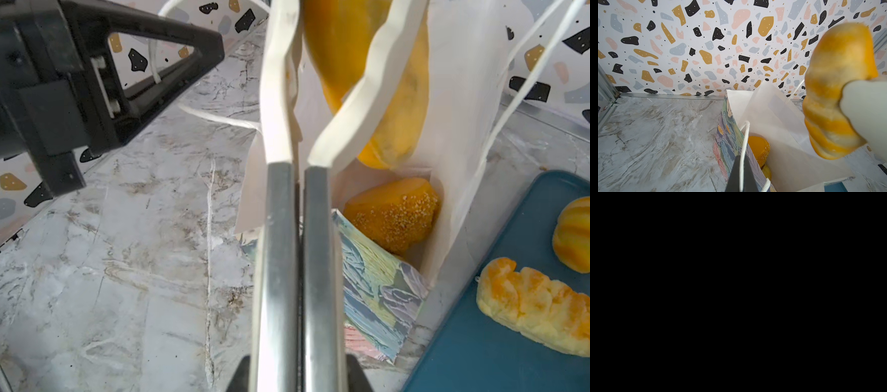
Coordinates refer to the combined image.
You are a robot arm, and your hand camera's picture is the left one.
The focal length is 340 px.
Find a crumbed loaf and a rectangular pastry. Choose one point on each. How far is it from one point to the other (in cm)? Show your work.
Crumbed loaf: at (394, 213), depth ≈ 30.2 cm
Rectangular pastry: at (541, 307), depth ≈ 32.9 cm
Gap across the image ≈ 17.5 cm
Depth gap = 32.9 − 30.2 = 2.7 cm
Total distance = √(gap across the image² + depth gap²) = √(17.5² + 2.7²) = 17.7 cm
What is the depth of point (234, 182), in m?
0.516
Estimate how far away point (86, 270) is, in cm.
47.6
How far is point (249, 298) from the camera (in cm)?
42.5
